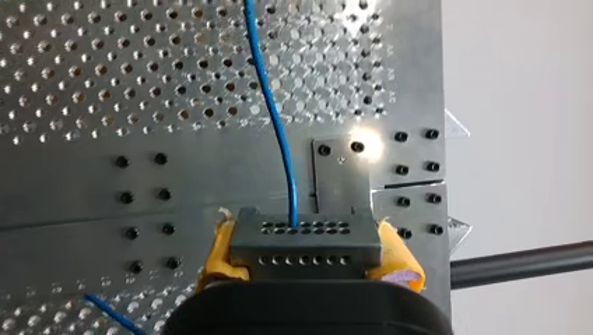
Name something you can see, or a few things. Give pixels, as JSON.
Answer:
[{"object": "blue cable", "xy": [274, 119]}, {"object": "grey connector block", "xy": [305, 242]}]

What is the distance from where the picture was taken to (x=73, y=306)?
35.8 cm

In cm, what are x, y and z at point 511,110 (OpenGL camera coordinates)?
(20.7, 6.7, -41.2)

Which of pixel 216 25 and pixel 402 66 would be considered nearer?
pixel 216 25

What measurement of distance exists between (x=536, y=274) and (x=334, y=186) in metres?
0.257

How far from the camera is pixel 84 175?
1.138 feet

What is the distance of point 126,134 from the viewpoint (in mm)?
348

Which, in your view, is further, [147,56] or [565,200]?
[565,200]

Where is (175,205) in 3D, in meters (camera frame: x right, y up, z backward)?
(-0.105, -0.023, -0.361)

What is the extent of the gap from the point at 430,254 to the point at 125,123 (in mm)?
297

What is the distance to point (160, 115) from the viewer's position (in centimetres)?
35.3

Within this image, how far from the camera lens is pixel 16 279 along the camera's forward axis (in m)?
0.348

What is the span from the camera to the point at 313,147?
1.210ft

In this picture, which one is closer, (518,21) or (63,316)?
(63,316)

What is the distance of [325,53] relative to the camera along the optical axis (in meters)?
0.364

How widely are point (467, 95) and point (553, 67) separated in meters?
0.089

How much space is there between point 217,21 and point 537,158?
337mm

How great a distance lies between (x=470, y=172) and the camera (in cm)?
42.4
